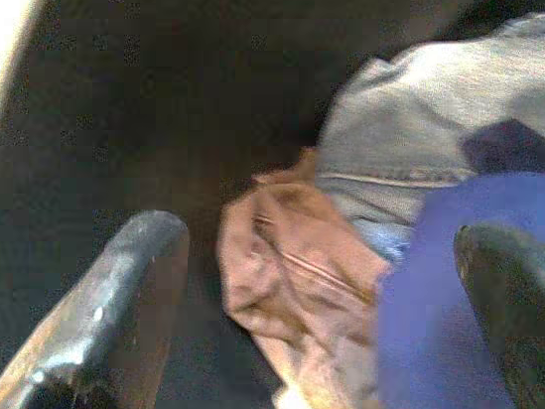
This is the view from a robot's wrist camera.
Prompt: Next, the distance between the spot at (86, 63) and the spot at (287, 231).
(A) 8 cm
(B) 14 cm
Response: (B) 14 cm

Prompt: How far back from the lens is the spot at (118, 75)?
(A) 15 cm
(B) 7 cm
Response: (A) 15 cm

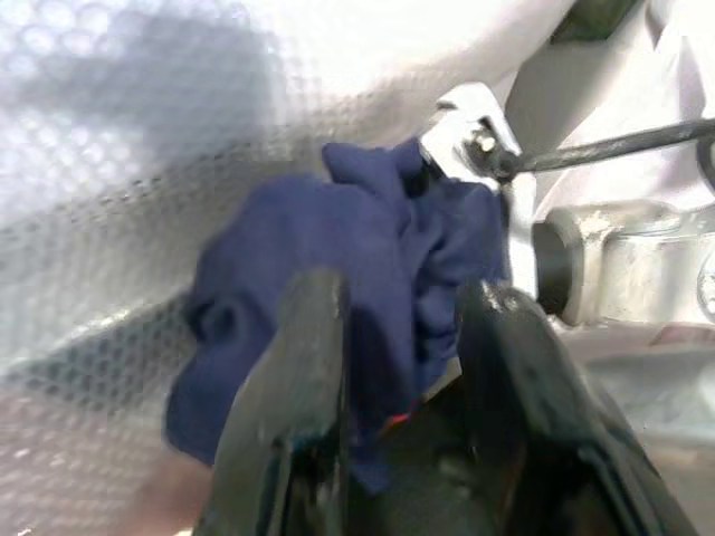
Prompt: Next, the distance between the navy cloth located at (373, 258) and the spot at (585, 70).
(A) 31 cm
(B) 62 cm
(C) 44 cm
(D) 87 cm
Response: (C) 44 cm

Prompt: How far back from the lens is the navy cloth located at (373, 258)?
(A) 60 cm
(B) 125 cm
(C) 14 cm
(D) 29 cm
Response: (C) 14 cm

